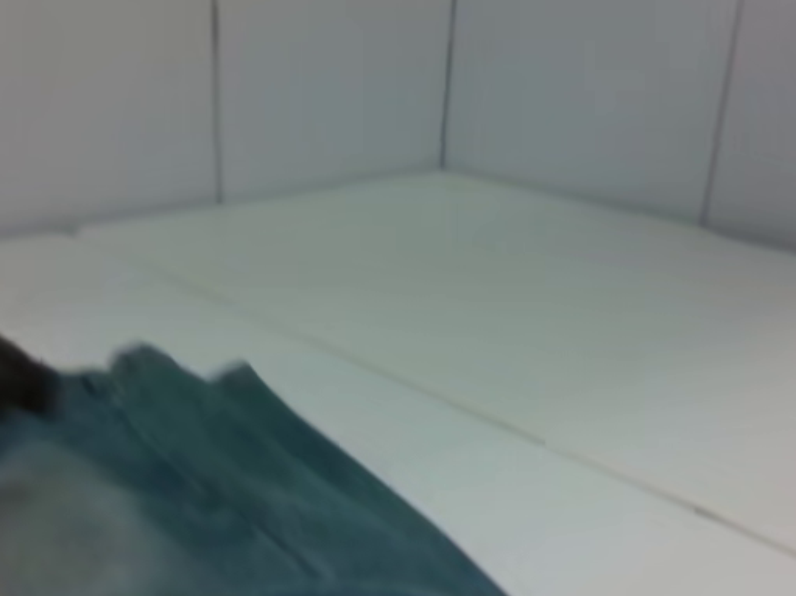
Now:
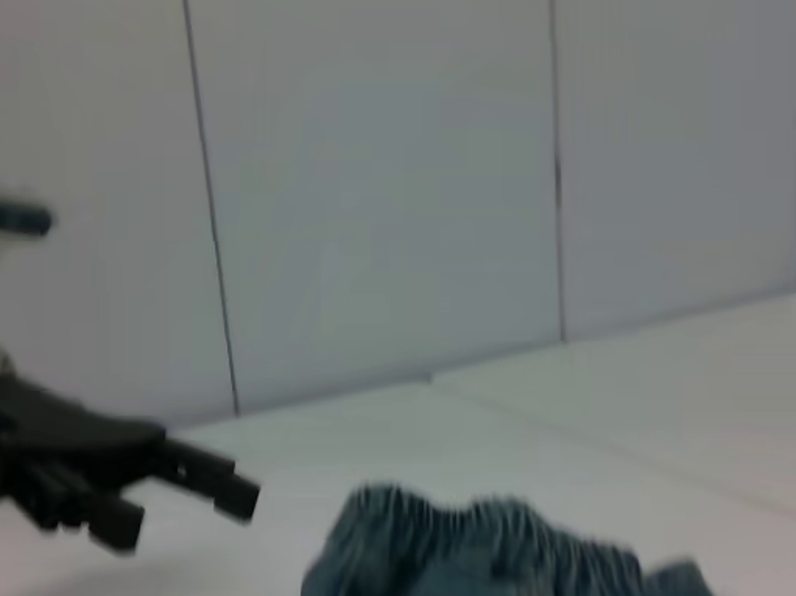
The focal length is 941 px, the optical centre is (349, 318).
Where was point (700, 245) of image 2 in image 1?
[352, 119]
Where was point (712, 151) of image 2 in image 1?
[368, 30]
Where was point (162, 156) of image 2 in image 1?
out of view
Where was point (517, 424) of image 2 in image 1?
[152, 274]
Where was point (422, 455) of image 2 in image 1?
[49, 299]
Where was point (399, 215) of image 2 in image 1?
[47, 57]
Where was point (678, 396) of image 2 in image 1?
[305, 254]
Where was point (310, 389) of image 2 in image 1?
out of view
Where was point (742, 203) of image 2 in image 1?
[392, 82]
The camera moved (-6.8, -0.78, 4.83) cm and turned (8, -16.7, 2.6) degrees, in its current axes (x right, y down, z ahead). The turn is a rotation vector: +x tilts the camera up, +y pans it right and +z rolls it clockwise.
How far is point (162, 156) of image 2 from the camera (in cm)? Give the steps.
Match in image 1: out of view, so can't triangulate
Depth ≈ 80.9 cm
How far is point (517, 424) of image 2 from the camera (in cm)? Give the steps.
Match in image 1: (152, 274)
Lens distortion: small
Without the rotation = (152, 274) rotated by (-8, 16.7, -2.6) degrees = (431, 409)
Shift in x = 431 - 517 = -86 px
Pixels from centre = 431 - 349 = 82 px
Depth = (focal length · move right - pixels from centre · move ahead) / shift = (941 · (-6.8) - 82 · 4.83) / (-86) = (-6398.8 - 396.06) / (-86) = -6794.86 / (-86) = 79.0 cm
